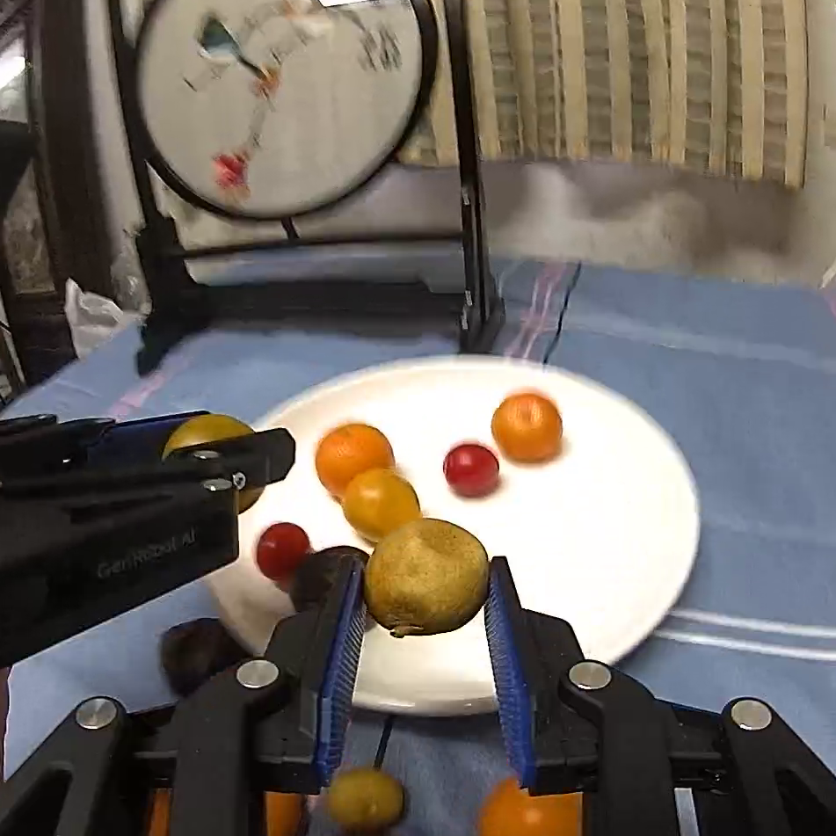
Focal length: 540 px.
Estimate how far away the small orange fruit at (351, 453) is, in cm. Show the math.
Physical size ≈ 4.3 cm
Edge pixels: (317, 474), (384, 435)
Size in the image = √((384 - 317)² + (474 - 435)²) = 78 px
Depth = focal length · physical size / size in the image = 540 · 4.3 / 78 = 29.8 cm
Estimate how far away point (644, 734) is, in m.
0.061
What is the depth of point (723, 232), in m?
0.909
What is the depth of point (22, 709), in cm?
19.5
